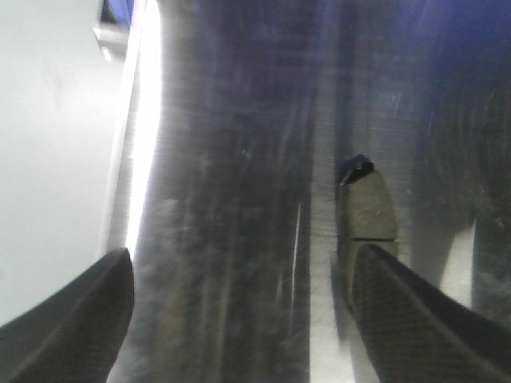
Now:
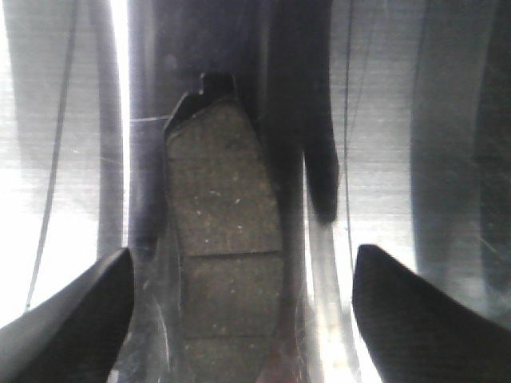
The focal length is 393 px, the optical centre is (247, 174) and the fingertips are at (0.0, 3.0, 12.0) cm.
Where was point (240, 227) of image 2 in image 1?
[379, 225]
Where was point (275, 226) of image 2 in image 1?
[394, 226]
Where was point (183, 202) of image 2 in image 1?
[354, 211]
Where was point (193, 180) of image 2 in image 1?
[359, 202]
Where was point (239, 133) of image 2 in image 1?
[380, 183]
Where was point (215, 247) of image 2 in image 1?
[367, 234]
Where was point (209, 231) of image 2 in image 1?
[365, 226]
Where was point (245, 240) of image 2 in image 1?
[381, 232]
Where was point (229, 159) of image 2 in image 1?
[375, 193]
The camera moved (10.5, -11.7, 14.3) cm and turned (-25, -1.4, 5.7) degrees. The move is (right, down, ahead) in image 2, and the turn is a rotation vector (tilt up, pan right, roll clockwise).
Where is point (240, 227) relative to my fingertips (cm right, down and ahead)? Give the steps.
In image 1: (379, 225)
Lens distortion: small
Without the rotation = (379, 225) rotated by (25, 1.4, -5.7) degrees = (392, 34)
Disparity in y = 34 - 227 = -193 px
Pixels from centre = 34 - 174 = -140 px
Depth = (focal length * move down - pixels from centre * move ahead) / disparity = (393 * (-11.7) - (-140) * 14.3) / (-193) = (-4598.1 - (-2002)) / (-193) = -2596.1 / (-193) = 13.5 cm
Right of the camera = (x - centre x) * depth / focal length = (240 - 247) * 13.5 / 393 = -0.2 cm
Down from the camera = (y - centre y) * depth / focal length = (227 - 174) * 13.5 / 393 = 1.8 cm
Offset = (right, down, depth) - fingertips = (-0.2, 1.8, 13.5) - (0.0, 3.0, 12.0) = (-0.2, -1.2, 1.5) cm
Between the fingers? no
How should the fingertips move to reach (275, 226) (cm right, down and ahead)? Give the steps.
In image 1: (394, 226)
Lens distortion: small
Without the rotation = (394, 226) rotated by (25, 1.4, -5.7) degrees = (408, 34)
Disparity in y = 34 - 226 = -192 px
Pixels from centre = 34 - 174 = -140 px
Depth = (focal length * move down - pixels from centre * move ahead) / disparity = (393 * (-11.7) - (-140) * 14.3) / (-192) = (-4598.1 - (-2002)) / (-192) = -2596.1 / (-192) = 13.5 cm
Right of the camera = (x - centre x) * depth / focal length = (275 - 247) * 13.5 / 393 = 1.0 cm
Down from the camera = (y - centre y) * depth / focal length = (226 - 174) * 13.5 / 393 = 1.8 cm
Offset = (right, down, depth) - fingertips = (1.0, 1.8, 13.5) - (0.0, 3.0, 12.0) = (1.0, -1.2, 1.5) cm
Between the fingers? no
